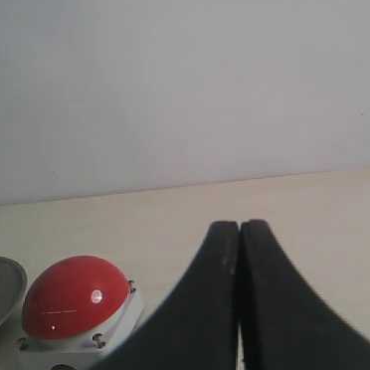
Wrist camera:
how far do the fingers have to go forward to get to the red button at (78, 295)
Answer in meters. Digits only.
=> 0.235
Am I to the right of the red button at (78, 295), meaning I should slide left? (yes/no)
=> Yes
